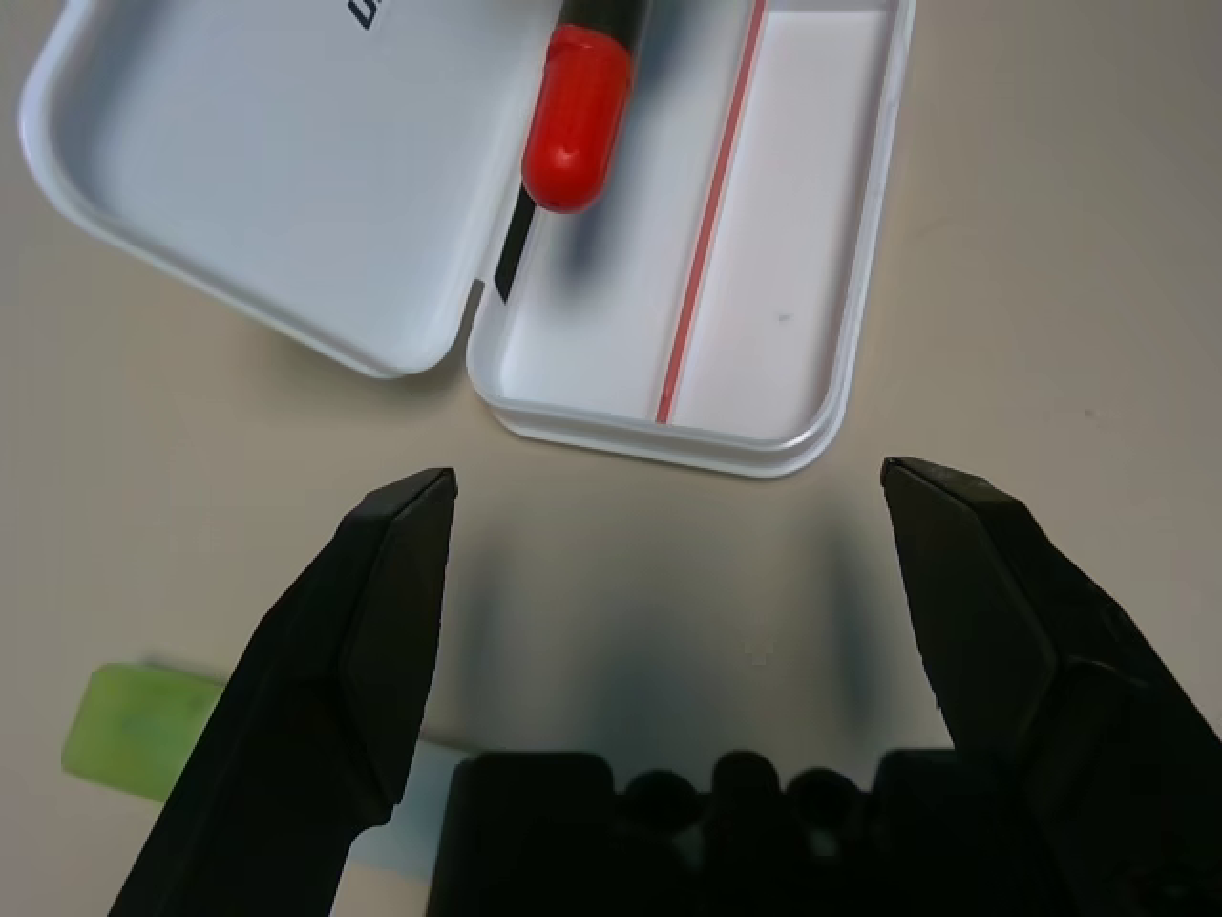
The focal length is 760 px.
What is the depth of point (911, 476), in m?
0.111
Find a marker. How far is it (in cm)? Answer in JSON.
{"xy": [596, 39], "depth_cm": 15.3}
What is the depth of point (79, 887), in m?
0.164
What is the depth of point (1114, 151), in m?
0.177
